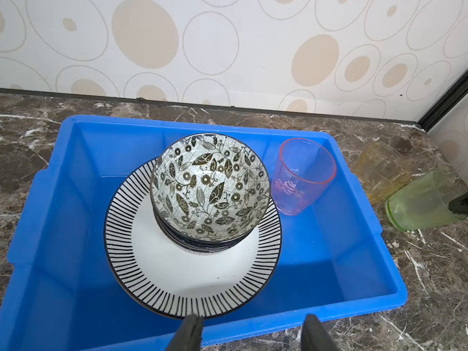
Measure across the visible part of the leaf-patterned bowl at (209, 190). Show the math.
True size ≈ 11.7 cm
Edge pixels: (150, 188), (270, 188)
Apparent size = 270 - 150 = 120 px
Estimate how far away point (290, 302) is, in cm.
31.4
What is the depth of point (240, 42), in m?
0.452
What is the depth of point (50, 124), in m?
0.379
